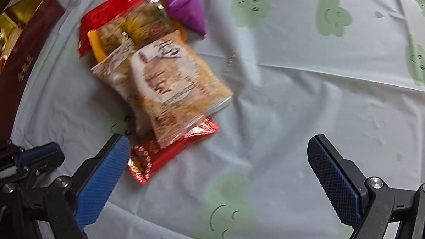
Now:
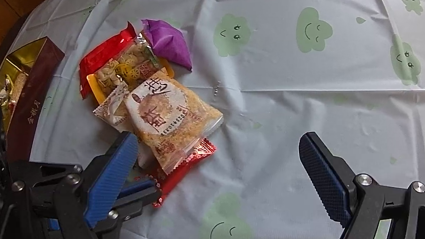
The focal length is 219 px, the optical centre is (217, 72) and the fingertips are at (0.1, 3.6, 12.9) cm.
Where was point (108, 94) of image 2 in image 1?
[110, 52]
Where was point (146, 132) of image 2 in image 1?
[147, 98]
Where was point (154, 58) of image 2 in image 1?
[166, 19]
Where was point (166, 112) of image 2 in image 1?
[173, 79]
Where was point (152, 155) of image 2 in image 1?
[149, 124]
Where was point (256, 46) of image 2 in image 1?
[274, 21]
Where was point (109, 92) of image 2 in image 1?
[111, 50]
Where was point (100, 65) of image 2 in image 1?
[104, 22]
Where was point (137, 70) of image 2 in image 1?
[146, 29]
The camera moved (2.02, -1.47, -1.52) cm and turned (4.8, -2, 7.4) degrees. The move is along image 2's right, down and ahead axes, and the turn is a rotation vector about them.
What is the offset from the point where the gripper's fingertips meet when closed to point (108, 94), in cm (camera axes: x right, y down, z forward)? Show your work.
Same point in image 1: (110, 52)
Lens distortion: too large to triangulate
Depth ≈ 23.8 cm
Right of the camera ≈ -13.2 cm
Down from the camera ≈ 2.7 cm
From the fingertips = (right, down, depth) - fingertips = (-13.2, 2.7, 23.8) - (0.1, 3.6, 12.9) = (-13.3, -0.9, 10.9) cm
Would closing now pinch that exact spot? no
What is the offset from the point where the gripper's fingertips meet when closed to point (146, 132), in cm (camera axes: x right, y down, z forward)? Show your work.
Same point in image 1: (147, 98)
Lens distortion: too large to triangulate
Depth ≈ 17.7 cm
Right of the camera ≈ -6.2 cm
Down from the camera ≈ 5.2 cm
From the fingertips = (right, down, depth) - fingertips = (-6.2, 5.2, 17.7) - (0.1, 3.6, 12.9) = (-6.3, 1.6, 4.8) cm
Would closing now pinch that exact spot? no
